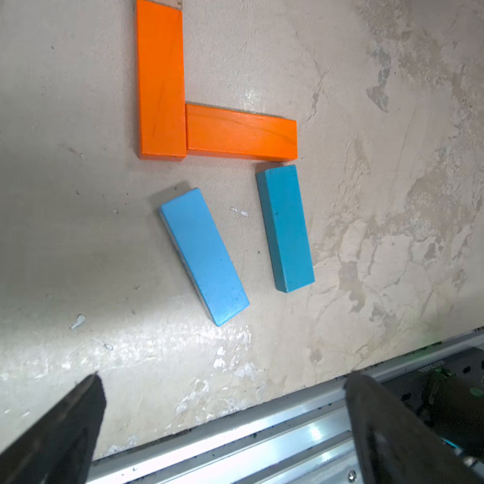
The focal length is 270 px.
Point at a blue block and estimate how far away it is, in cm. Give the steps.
Pixel: (186, 215)
Edges: (177, 197), (233, 315)
Apparent size = √((233 - 177)² + (315 - 197)²) = 131 px
Physical size ≈ 8.3 cm
Depth = focal length × physical size / apparent size = 270 × 8.3 / 131 = 17.1 cm
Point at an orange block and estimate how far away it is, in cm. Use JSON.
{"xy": [226, 133], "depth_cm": 18.3}
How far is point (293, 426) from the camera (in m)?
0.226
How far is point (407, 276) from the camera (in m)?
0.281
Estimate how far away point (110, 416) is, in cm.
16.7
